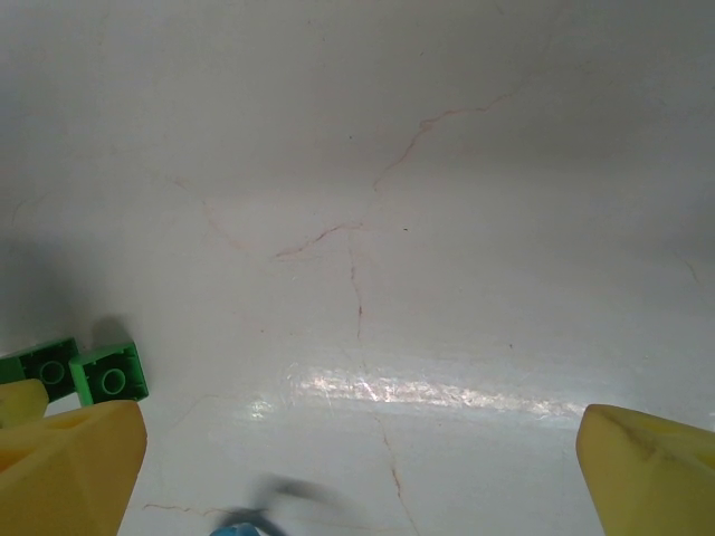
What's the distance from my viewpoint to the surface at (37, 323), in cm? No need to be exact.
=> 27
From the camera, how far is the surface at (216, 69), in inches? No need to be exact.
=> 7
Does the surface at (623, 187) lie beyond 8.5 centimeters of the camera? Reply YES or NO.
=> YES
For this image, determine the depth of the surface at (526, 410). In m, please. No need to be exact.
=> 0.16
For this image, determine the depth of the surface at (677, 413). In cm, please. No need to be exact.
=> 14
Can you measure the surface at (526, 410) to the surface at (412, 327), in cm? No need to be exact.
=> 5
